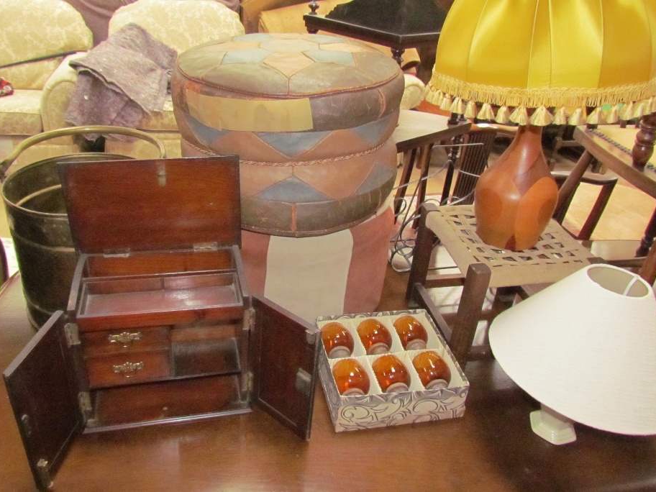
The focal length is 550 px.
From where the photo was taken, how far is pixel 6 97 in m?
2.45

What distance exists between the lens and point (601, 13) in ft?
2.24

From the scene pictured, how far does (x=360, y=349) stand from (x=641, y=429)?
397 millimetres

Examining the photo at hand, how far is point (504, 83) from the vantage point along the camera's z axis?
2.39 ft

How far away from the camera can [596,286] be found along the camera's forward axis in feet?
2.10

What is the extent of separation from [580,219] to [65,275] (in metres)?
2.17

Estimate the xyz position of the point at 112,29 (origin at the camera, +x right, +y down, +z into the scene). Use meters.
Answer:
(-1.04, -1.04, 2.68)

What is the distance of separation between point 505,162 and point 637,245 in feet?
2.36

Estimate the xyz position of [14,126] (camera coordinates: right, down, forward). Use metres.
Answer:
(-1.31, -0.50, 2.35)

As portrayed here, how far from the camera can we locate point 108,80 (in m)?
2.17

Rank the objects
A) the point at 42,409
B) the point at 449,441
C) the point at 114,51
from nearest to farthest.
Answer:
1. the point at 42,409
2. the point at 449,441
3. the point at 114,51

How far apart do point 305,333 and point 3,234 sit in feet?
6.02

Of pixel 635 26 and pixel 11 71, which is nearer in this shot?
pixel 635 26

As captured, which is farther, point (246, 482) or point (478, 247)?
point (478, 247)

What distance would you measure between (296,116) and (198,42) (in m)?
2.16

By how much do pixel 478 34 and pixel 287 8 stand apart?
242 cm

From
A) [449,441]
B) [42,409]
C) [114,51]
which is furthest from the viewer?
[114,51]

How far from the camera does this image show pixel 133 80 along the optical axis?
227 centimetres

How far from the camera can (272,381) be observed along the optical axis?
0.75m

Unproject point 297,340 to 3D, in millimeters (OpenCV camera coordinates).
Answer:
(-37, 116, 676)

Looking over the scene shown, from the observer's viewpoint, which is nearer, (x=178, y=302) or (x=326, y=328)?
(x=178, y=302)

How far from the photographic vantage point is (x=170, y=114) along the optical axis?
2327 mm

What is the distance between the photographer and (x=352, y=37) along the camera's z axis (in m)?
1.35
